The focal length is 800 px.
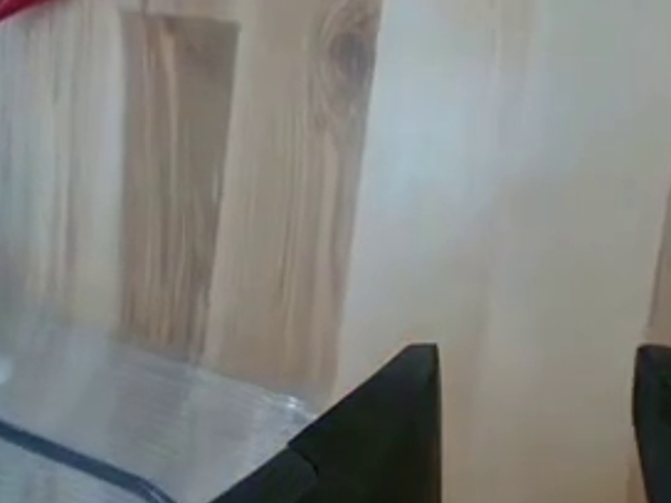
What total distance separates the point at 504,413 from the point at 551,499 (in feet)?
0.092

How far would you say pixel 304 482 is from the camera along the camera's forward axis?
70mm

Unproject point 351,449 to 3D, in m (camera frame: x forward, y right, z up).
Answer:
(0.076, 0.002, -0.019)

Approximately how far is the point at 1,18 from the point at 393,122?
12.7cm

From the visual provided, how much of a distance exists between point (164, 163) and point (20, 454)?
0.113 metres

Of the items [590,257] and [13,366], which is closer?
[590,257]

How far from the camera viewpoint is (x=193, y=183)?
255 mm

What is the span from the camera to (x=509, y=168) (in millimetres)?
218

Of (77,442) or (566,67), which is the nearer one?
(566,67)

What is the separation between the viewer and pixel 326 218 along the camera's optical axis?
0.786 ft

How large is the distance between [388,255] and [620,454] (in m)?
0.087

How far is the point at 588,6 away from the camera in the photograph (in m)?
0.206

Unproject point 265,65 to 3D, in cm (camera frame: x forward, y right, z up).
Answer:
(24.2, -2.0, 5.5)

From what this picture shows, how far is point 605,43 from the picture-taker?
0.205 metres

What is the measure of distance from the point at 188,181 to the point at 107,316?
0.053 meters

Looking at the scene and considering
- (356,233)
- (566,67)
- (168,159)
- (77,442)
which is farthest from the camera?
(77,442)

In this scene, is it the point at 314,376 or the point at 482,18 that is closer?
the point at 482,18

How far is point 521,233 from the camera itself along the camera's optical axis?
21.8 cm

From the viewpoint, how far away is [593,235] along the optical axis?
0.211m

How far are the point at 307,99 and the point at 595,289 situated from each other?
100mm

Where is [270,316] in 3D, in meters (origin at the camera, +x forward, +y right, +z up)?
(0.250, -0.019, -0.020)

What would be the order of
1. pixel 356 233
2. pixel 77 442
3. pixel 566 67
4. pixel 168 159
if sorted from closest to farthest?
pixel 566 67 < pixel 356 233 < pixel 168 159 < pixel 77 442

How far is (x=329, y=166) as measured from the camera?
238mm
